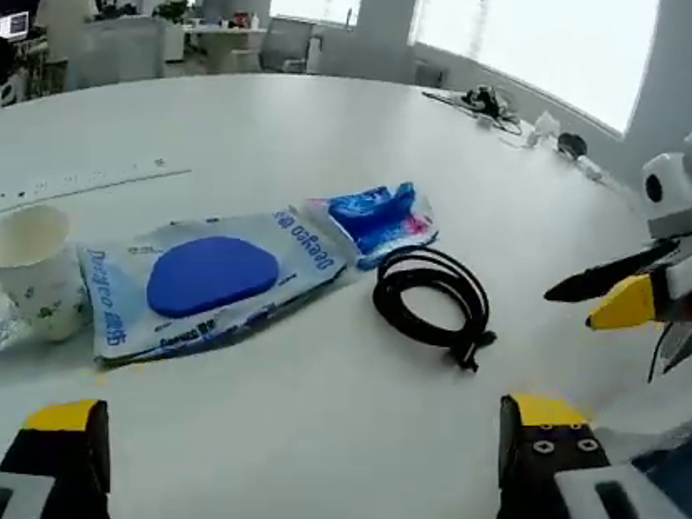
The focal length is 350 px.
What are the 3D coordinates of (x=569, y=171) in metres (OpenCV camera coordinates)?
(0.717, -0.267, 0.928)

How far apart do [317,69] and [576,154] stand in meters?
2.392

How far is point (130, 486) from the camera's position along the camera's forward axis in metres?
0.136

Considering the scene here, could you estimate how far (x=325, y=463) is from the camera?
0.183 metres

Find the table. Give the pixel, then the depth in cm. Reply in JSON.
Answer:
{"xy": [262, 436], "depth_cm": 18.6}

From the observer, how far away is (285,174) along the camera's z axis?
44.4 centimetres

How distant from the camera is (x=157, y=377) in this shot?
19.5 centimetres

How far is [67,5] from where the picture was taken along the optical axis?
1.330 m

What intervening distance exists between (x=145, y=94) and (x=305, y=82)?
478 millimetres

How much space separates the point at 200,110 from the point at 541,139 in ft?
4.104

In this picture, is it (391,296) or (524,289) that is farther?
(524,289)

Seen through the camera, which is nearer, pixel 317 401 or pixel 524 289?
pixel 317 401

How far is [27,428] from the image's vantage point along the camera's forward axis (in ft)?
0.191

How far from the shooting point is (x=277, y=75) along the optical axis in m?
0.970

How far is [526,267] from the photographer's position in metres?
0.402

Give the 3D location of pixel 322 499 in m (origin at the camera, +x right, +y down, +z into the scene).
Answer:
(-0.009, 0.135, 0.164)

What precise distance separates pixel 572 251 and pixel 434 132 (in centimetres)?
43.9
